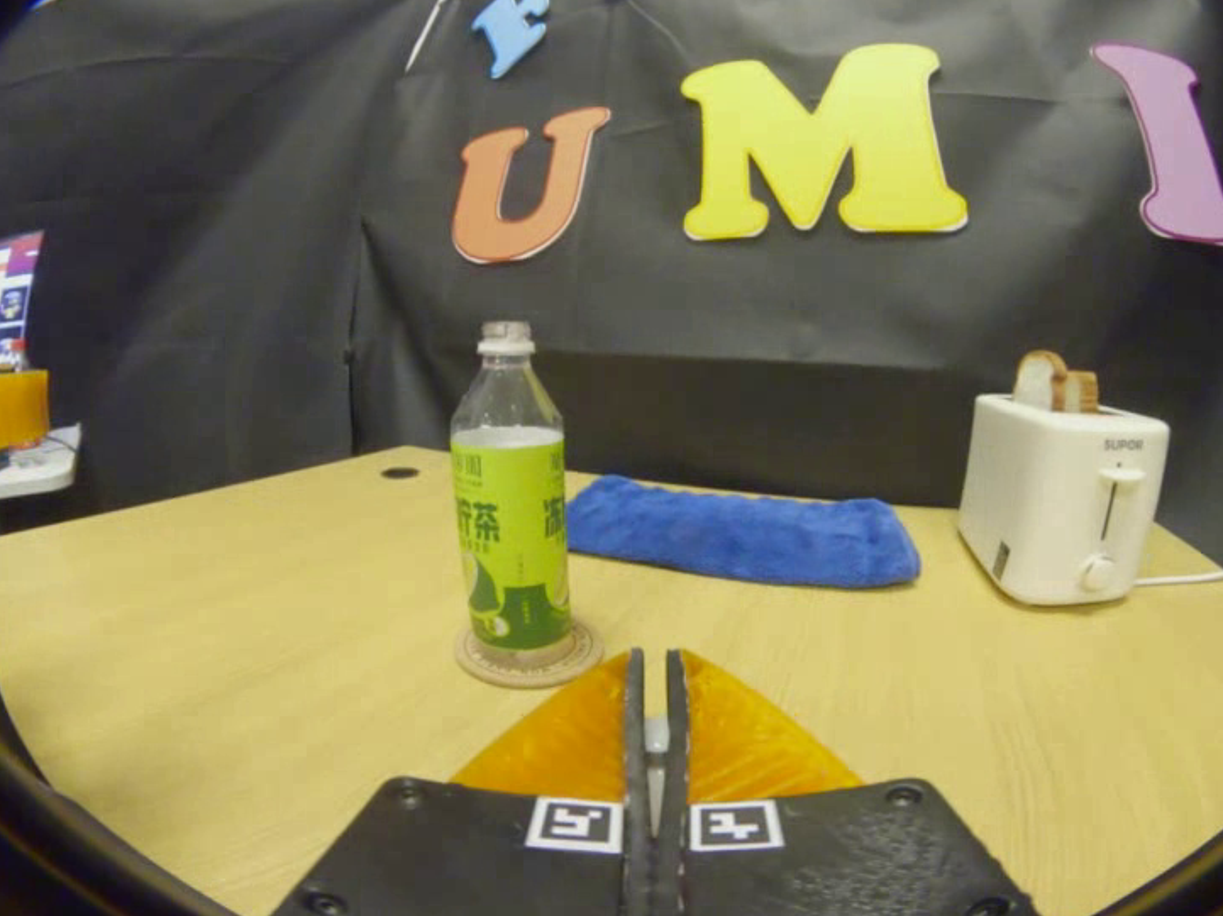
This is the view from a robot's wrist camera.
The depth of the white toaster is 12.1in.
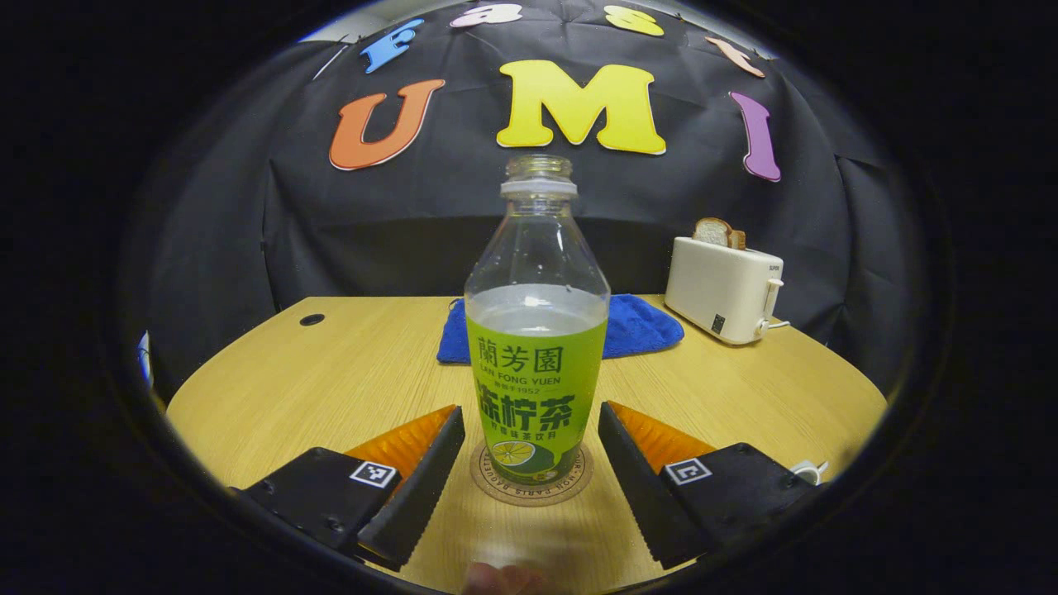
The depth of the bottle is 3.5in.
